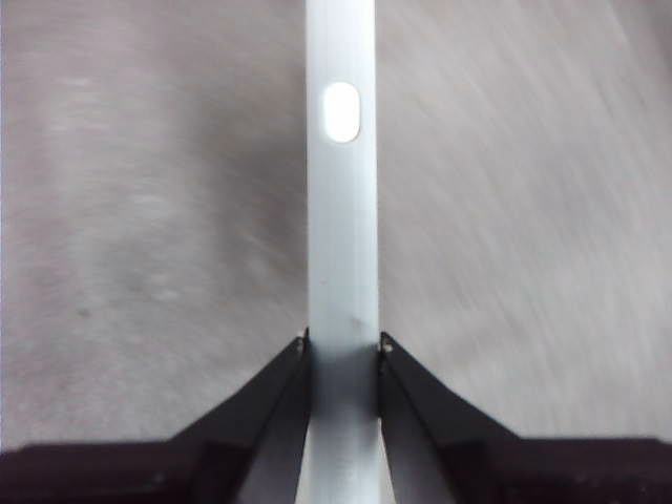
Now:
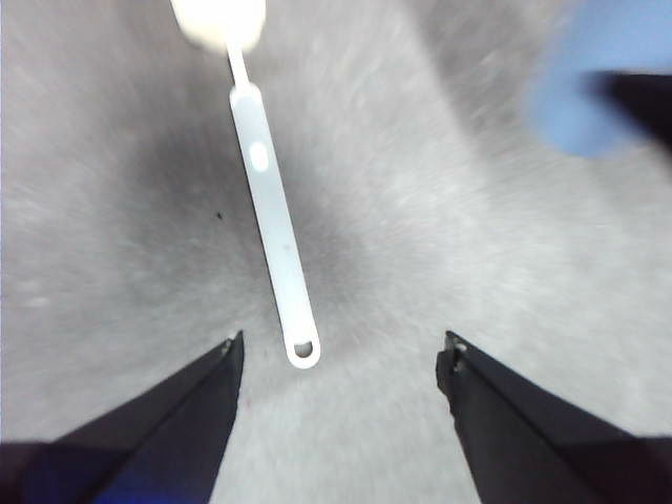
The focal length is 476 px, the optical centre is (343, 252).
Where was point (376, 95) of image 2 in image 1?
[494, 73]
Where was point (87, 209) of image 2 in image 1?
[208, 201]
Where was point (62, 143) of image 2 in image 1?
[183, 136]
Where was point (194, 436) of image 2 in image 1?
on the gripper
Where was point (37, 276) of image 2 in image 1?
[164, 267]
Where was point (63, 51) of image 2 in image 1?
[181, 45]
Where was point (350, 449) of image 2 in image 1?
hidden
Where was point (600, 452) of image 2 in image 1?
on the gripper
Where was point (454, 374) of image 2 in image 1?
on the gripper
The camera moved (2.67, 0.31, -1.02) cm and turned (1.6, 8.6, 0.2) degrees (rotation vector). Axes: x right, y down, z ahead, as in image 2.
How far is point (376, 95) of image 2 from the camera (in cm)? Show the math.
Same point in image 1: (494, 73)
Lens distortion: small
Without the rotation = (494, 73) rotated by (-1.6, -8.6, -0.2) degrees = (417, 94)
Shift in x = 417 - 376 = 41 px
Pixels from centre = 417 - 343 = 74 px
Depth = (focal length * move right - pixels from centre * move ahead) / shift = (476 * 2.67 - 74 * (-1.02)) / 41 = (1270.92 - (-75.48)) / 41 = 1346.4 / 41 = 32.8 cm
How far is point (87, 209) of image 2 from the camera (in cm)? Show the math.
Same point in image 1: (208, 201)
Lens distortion: small
Without the rotation = (208, 201) rotated by (-1.6, -8.6, -0.2) degrees = (127, 213)
Shift in x = 127 - 87 = 40 px
Pixels from centre = 127 - 343 = -216 px
Depth = (focal length * move right - pixels from centre * move ahead) / shift = (476 * 2.67 - (-216) * (-1.02)) / 40 = (1270.92 - 220.32) / 40 = 1050.6 / 40 = 26.3 cm
